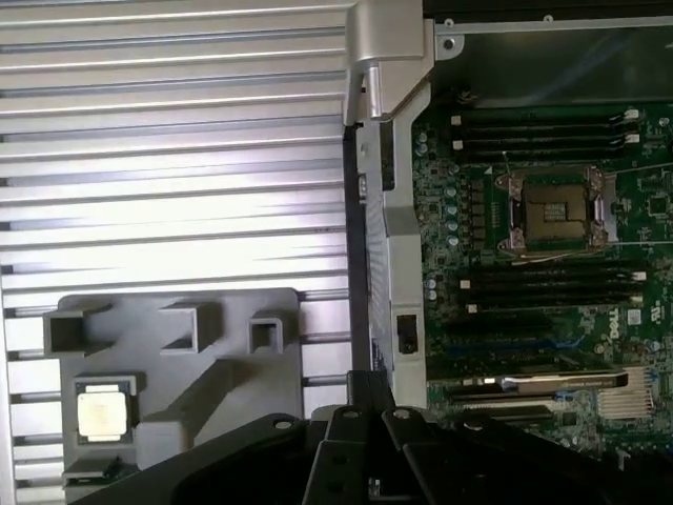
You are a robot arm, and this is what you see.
What depth would a depth sensor at the camera report for pixel (585,106)?
It's about 13.9 inches away.

camera to the grey holder located at (211,317) distance pls
(Use can't see it if it's out of view.)
Depth: 14.4 inches.

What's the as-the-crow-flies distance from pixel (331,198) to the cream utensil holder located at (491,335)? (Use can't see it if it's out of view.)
can't see it

How far is the cpu from me, looking through this camera? (Use can't see it if it's out of view.)
I'd say 14.0 inches.

